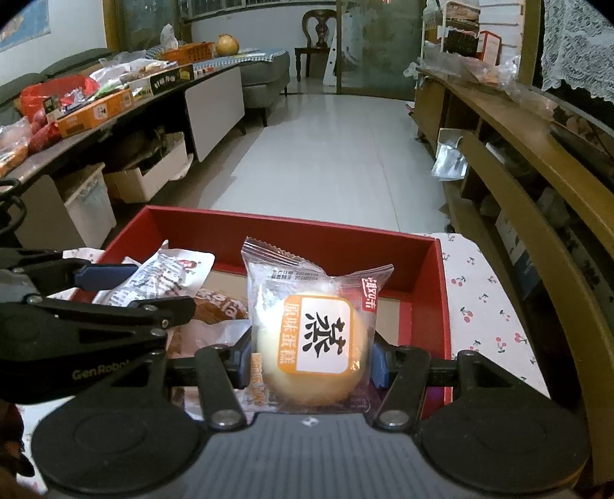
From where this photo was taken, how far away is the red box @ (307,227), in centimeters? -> 23.3 cm
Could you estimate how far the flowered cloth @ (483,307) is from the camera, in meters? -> 0.251 m
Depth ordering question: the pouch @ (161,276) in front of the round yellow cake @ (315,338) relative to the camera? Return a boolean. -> false
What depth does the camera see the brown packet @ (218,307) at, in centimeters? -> 22.8 cm
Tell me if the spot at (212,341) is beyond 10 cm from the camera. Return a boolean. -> true
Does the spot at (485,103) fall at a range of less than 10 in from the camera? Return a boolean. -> false
